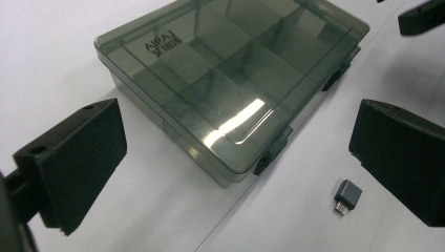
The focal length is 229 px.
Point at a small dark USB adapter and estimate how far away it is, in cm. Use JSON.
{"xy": [347, 194], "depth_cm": 17.2}
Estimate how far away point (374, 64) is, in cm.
26.6
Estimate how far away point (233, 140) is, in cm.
13.6
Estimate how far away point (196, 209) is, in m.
0.156
